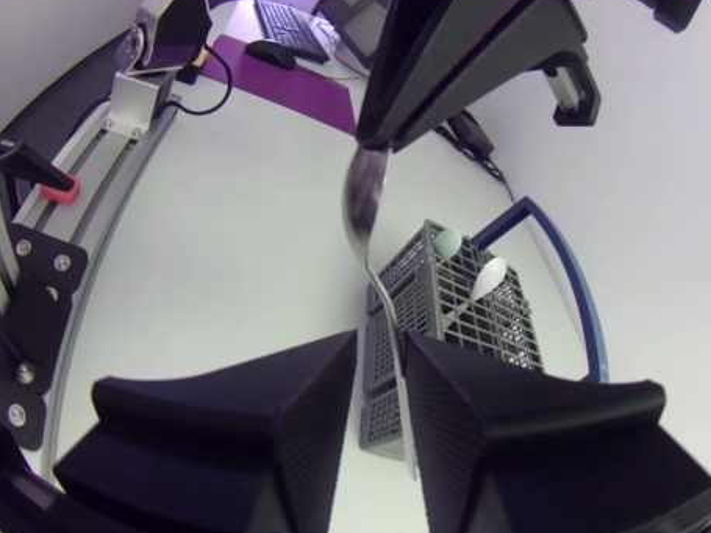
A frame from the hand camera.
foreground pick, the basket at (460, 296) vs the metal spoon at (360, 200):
metal spoon
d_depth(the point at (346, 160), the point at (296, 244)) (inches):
7
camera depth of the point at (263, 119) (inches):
21
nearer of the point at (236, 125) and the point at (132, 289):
point at (132, 289)
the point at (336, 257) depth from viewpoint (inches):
17
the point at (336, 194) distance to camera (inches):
20
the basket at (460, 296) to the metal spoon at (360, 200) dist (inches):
10
